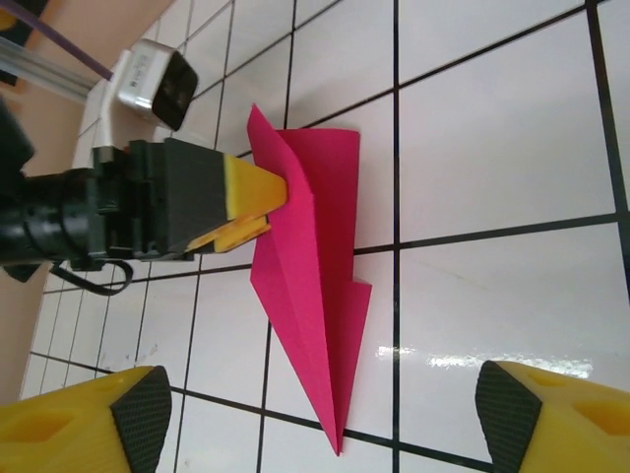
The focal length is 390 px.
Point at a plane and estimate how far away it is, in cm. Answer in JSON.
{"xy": [315, 266], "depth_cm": 21.4}
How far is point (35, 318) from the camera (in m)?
0.695
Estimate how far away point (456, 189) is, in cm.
19.8
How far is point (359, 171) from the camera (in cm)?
24.5
